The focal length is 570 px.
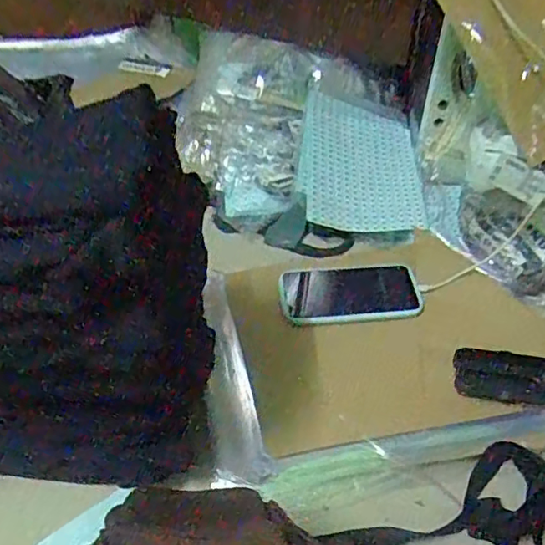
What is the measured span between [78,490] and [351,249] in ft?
1.519

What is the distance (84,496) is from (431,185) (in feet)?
2.059

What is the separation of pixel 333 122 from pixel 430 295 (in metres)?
0.356

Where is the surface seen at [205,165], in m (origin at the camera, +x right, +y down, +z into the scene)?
(-0.089, -0.136, 0.837)

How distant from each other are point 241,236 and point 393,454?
1.260 feet

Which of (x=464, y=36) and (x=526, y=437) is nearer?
(x=526, y=437)

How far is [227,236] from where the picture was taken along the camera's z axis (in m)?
0.803

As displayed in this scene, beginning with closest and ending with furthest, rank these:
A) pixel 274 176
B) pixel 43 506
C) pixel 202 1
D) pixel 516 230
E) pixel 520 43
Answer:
1. pixel 43 506
2. pixel 520 43
3. pixel 516 230
4. pixel 274 176
5. pixel 202 1

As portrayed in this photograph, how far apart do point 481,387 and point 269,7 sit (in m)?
0.677

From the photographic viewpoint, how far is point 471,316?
26.35 inches

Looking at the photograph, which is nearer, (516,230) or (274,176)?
(516,230)

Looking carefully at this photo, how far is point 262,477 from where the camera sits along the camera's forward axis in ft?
1.718

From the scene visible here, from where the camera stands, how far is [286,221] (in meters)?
0.795

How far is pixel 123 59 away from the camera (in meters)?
1.128

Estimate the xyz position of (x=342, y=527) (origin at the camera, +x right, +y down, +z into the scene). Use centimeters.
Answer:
(6.7, 24.5, 50.0)

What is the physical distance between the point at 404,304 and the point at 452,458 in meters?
0.199

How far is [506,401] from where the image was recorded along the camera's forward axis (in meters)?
0.577

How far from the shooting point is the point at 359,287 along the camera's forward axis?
0.675 meters

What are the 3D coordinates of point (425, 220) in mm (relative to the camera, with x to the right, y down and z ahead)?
(211, -64, 792)

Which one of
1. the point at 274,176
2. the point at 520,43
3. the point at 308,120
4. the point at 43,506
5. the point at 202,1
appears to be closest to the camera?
the point at 43,506

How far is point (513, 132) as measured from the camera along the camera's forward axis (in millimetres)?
640

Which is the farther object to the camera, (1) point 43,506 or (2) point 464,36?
(2) point 464,36

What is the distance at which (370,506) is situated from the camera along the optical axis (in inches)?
20.03
